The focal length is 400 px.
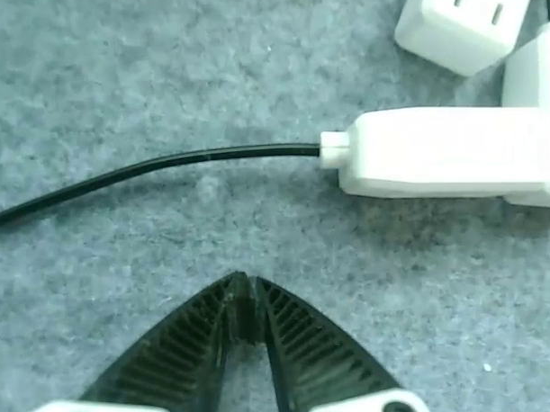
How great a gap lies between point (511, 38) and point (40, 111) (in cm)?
13.4

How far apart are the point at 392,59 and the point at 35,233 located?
118 mm

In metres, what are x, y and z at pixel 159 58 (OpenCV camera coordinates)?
(-0.034, -0.043, 0.120)

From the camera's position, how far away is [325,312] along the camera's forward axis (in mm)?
123

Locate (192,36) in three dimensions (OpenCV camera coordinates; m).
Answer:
(-0.025, -0.050, 0.121)

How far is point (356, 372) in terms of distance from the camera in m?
0.083

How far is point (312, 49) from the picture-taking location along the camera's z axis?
0.409ft

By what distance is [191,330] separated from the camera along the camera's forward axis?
0.317 feet

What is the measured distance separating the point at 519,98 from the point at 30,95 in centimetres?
14.3

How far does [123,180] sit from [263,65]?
54 millimetres

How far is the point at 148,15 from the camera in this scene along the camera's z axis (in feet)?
0.393

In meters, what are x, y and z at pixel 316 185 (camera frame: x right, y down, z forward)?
(0.013, -0.006, 0.123)

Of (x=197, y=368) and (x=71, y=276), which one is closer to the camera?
(x=197, y=368)

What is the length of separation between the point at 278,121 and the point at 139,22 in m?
0.050

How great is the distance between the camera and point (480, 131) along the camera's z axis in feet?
0.332

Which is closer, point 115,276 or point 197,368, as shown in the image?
point 197,368

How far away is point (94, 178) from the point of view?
0.112 metres

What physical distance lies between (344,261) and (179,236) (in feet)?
0.164

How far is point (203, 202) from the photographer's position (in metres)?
0.120

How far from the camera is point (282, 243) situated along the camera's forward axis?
122 millimetres
